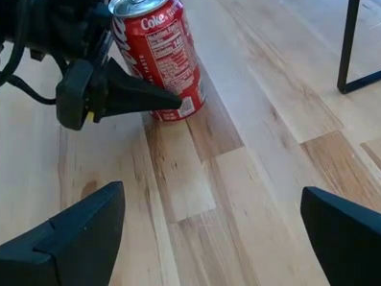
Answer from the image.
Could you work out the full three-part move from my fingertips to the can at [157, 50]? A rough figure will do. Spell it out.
thirty-eight millimetres left, thirty-eight millimetres up, one hundred seventy-eight millimetres forward

